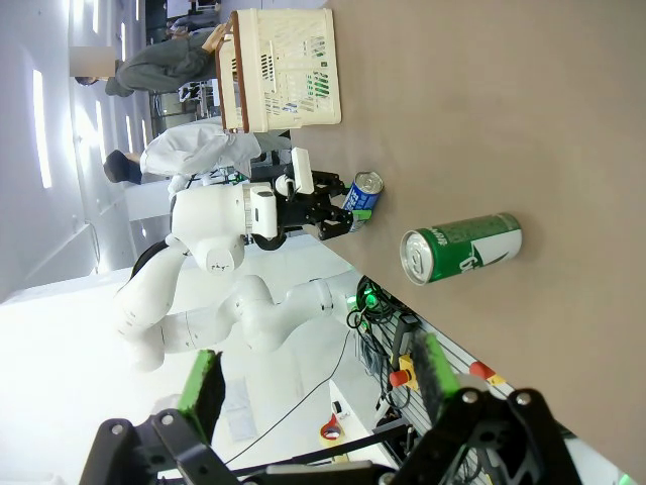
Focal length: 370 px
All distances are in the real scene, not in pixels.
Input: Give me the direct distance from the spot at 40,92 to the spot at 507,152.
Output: It comes to 3.36 m.
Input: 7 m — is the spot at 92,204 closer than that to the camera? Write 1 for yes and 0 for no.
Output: 1
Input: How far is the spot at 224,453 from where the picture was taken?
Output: I'd say 2.24 m.
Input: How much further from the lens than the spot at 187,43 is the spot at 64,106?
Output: 1.24 m farther.
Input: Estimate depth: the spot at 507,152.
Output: I'd estimate 0.35 m.
